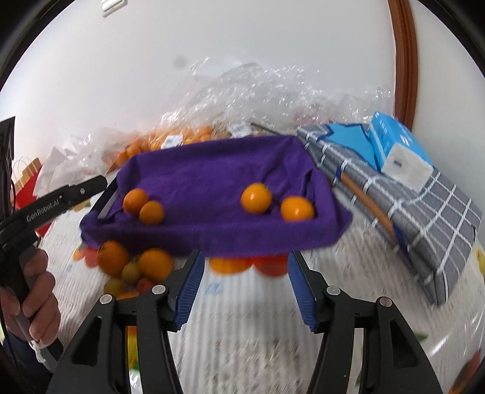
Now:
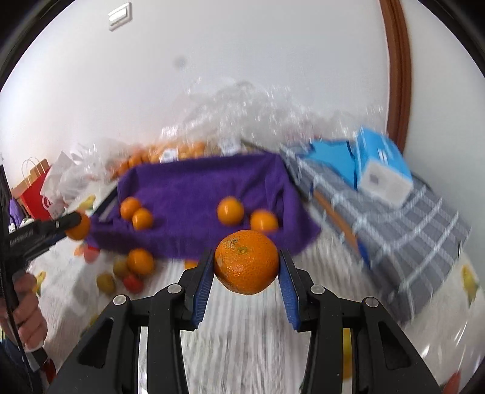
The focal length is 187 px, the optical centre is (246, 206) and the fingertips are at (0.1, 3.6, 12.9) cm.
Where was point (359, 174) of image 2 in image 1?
[381, 158]
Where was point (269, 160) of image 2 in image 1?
[287, 142]
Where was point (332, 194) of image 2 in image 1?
[366, 178]
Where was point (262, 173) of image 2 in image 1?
[280, 157]
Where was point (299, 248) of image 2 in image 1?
[336, 236]
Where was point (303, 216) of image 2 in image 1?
[335, 202]
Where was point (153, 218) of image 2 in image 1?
[164, 210]
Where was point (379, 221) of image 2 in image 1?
[409, 206]
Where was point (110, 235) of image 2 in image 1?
[113, 233]
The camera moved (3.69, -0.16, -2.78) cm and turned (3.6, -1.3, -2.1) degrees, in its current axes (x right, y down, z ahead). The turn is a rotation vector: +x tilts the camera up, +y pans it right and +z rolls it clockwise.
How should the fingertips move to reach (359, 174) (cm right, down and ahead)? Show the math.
In image 1: (381, 158)
Lens distortion: too large to triangulate
Estimated depth ≈ 24.7 cm
Right of the camera ≈ 17.4 cm
Down from the camera ≈ -4.9 cm
From the fingertips = (right, down, depth) − fingertips = (17.4, -4.9, 24.7) − (0.1, 3.6, 12.9) = (17.3, -8.5, 11.8) cm
If I closed now, would that point be between the fingertips? no
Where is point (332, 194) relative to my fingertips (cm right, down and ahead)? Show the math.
In image 1: (366, 178)
Lens distortion: too large to triangulate
Estimated depth ≈ 20.9 cm
Right of the camera ≈ 10.5 cm
Down from the camera ≈ -1.4 cm
From the fingertips = (right, down, depth) − fingertips = (10.5, -1.4, 20.9) − (0.1, 3.6, 12.9) = (10.4, -5.0, 8.0) cm
If I closed now, would that point be between the fingertips? no
